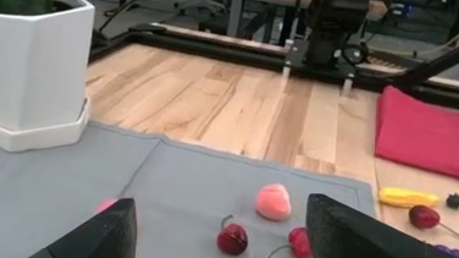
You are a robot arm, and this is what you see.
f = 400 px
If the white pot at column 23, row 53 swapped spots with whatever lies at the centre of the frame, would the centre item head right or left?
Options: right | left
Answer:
left
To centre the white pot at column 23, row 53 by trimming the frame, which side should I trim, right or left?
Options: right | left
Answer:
right
